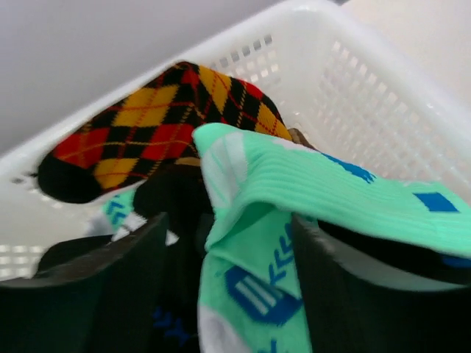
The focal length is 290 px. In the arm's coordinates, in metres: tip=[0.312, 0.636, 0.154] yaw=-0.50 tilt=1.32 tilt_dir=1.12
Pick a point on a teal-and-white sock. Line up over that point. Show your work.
Teal-and-white sock: at (309, 199)
Where the gripper would land: (236, 230)
Error right in the picture ≈ 0.042 m
Error up in the picture ≈ 0.008 m
Picture right, in the arm's axes = (cos(yaw), sin(yaw)) = (cos(-0.50), sin(-0.50)) = (0.878, -0.479)
Picture up, in the arm's axes = (-sin(yaw), cos(yaw)) = (0.479, 0.878)
Move = error right × picture right + error up × picture up = 0.042 × (0.878, -0.479) + 0.008 × (0.479, 0.878) = (0.041, -0.013) m
Goal = tip + move = (0.312, 0.636) + (0.041, -0.013) = (0.353, 0.623) m
Length of the move = √(0.041² + (-0.013)²) = 0.043 m
Already lined up (within 0.02 m)? 0.043 ≥ 0.02, so no
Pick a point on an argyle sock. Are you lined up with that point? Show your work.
Argyle sock: at (163, 110)
Where the gripper would land: (236, 230)
Error right in the picture ≈ -0.062 m
Error up in the picture ≈ 0.105 m
Picture right, in the arm's axes = (cos(yaw), sin(yaw)) = (cos(-0.50), sin(-0.50)) = (0.878, -0.479)
Picture up, in the arm's axes = (-sin(yaw), cos(yaw)) = (0.479, 0.878)
Move = error right × picture right + error up × picture up = -0.062 × (0.878, -0.479) + 0.105 × (0.479, 0.878) = (-0.004, 0.122) m
Goal = tip + move = (0.312, 0.636) + (-0.004, 0.122) = (0.308, 0.758) m
Length of the move = √((-0.004)² + 0.122²) = 0.122 m
Lined up (within 0.02 m)? 0.122 ≥ 0.02, so no
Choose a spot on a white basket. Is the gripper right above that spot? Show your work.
White basket: at (353, 66)
Where the gripper would land: (236, 230)
Error right in the picture ≈ 0.091 m
Error up in the picture ≈ 0.130 m
Picture right, in the arm's axes = (cos(yaw), sin(yaw)) = (cos(-0.50), sin(-0.50)) = (0.878, -0.479)
Picture up, in the arm's axes = (-sin(yaw), cos(yaw)) = (0.479, 0.878)
Move = error right × picture right + error up × picture up = 0.091 × (0.878, -0.479) + 0.130 × (0.479, 0.878) = (0.142, 0.071) m
Goal = tip + move = (0.312, 0.636) + (0.142, 0.071) = (0.454, 0.707) m
Length of the move = √(0.142² + 0.071²) = 0.159 m
Lined up (within 0.02 m)? 0.159 ≥ 0.02, so no
